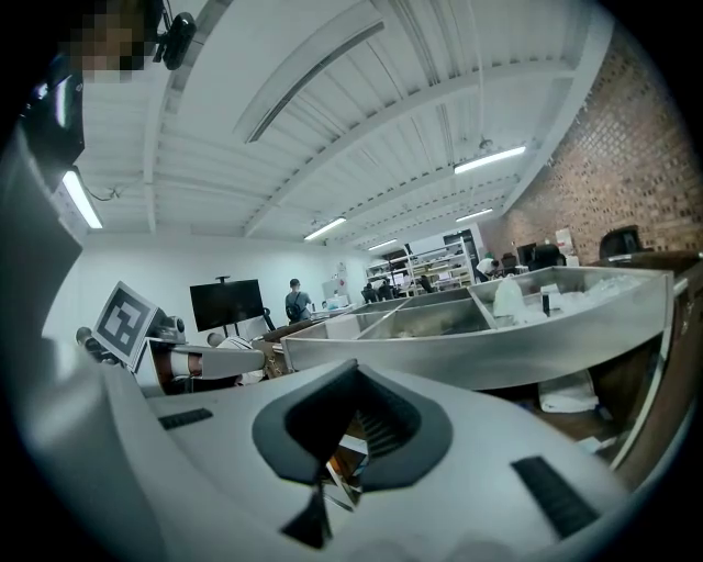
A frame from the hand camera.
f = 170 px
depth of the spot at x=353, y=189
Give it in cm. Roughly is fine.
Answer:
261cm.
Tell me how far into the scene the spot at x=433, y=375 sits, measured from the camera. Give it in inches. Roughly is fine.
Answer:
7in.
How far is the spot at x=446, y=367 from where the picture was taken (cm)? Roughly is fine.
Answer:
17cm.
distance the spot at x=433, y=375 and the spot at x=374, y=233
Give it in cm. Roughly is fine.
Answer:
420cm.
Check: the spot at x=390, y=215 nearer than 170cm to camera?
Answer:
No.
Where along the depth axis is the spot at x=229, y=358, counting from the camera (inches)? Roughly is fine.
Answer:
5in.
